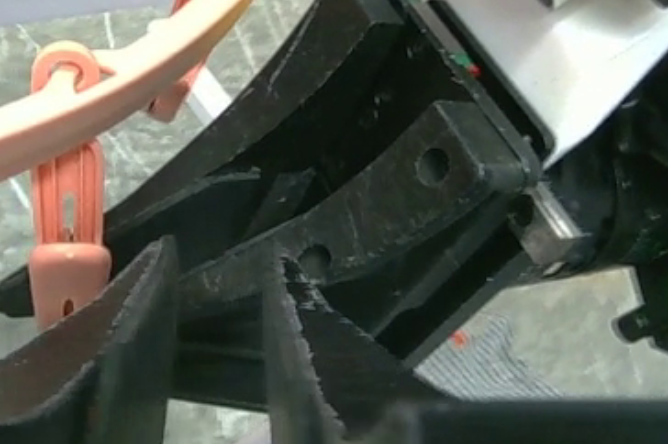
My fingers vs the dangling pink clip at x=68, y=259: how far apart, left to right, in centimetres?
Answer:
3.4 cm left
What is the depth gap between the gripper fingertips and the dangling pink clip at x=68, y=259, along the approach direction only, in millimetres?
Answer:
~6 mm
